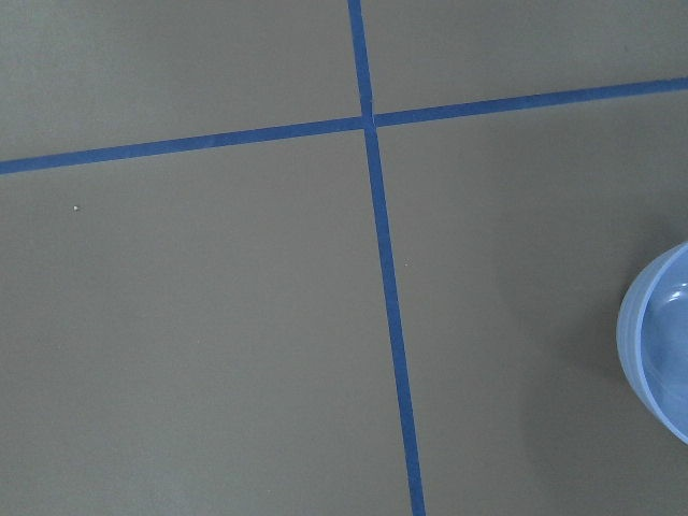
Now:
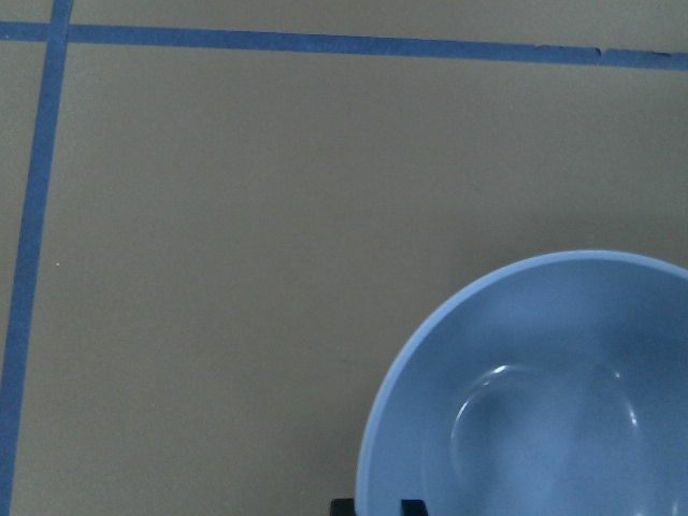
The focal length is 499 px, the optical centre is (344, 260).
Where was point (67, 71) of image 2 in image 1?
[380, 146]
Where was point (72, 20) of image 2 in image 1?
[375, 111]
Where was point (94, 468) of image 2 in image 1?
[452, 374]
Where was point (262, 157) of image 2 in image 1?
[511, 180]
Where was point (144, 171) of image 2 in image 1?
[442, 201]
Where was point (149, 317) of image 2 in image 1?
[465, 287]
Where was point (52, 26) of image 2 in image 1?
[363, 117]
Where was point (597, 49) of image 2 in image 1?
out of view
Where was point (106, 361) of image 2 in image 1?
[446, 316]
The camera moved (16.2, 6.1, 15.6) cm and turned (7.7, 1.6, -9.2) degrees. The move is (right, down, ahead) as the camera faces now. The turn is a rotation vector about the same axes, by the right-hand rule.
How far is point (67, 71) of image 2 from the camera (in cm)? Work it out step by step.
In image 1: (380, 146)
Lens distortion: small
With the camera's turn undone = (380, 146) rotated by (-7.7, -1.6, 9.2) degrees = (378, 221)
Parallax in x = 378 - 67 = 311 px
Pixels from centre = 378 - 344 = 34 px
Depth = (focal length * move right - pixels from centre * move ahead) / parallax = (499 * 16.2 - 34 * 15.6) / 311 = (8083.8 - 530.4) / 311 = 7553.4 / 311 = 24.3 cm
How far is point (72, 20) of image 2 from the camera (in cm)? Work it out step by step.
In image 1: (375, 111)
Lens distortion: small
With the camera's turn undone = (375, 111) rotated by (-7.7, -1.6, 9.2) degrees = (378, 187)
Parallax in x = 378 - 72 = 306 px
Pixels from centre = 378 - 344 = 34 px
Depth = (focal length * move right - pixels from centre * move ahead) / parallax = (499 * 16.2 - 34 * 15.6) / 306 = (8083.8 - 530.4) / 306 = 7553.4 / 306 = 24.7 cm
